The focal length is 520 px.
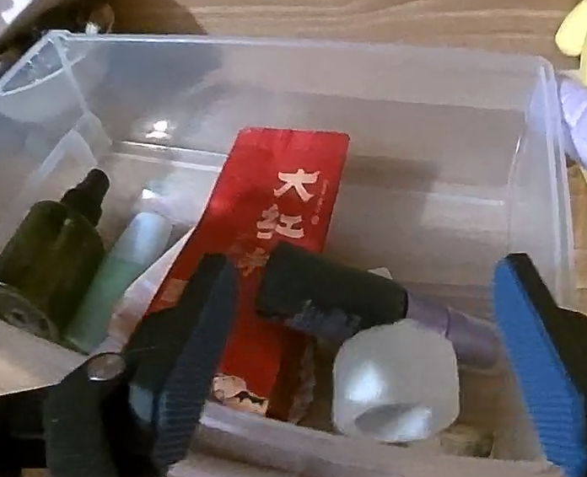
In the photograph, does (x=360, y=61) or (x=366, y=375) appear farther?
(x=360, y=61)

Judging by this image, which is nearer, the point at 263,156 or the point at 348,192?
the point at 263,156

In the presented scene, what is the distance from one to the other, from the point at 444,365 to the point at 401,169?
0.424ft

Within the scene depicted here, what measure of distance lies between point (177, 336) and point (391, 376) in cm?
7.9

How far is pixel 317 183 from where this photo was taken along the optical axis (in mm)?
211

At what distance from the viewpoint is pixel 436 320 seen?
164mm

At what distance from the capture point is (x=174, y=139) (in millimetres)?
288

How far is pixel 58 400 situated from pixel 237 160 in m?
0.167

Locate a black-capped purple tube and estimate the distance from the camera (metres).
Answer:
(363, 298), 0.161 metres

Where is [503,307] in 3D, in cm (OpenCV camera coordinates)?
(4.5, 1.6, 10.6)

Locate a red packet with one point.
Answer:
(271,218)

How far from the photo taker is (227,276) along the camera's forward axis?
109 millimetres

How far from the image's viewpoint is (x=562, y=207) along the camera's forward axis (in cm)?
14.0

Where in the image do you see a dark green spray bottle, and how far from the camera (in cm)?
(51, 252), 20.6 cm

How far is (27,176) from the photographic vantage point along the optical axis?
257mm

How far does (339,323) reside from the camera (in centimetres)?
16.0

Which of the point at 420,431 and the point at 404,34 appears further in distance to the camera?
the point at 404,34

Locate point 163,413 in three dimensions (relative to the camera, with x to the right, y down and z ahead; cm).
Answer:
(-2.0, 2.7, 7.4)

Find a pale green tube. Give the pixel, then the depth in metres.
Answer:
(123, 269), 0.223 metres

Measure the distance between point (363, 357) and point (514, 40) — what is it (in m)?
0.226

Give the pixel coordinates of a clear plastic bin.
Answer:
(541, 168)

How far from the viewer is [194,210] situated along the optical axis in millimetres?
263
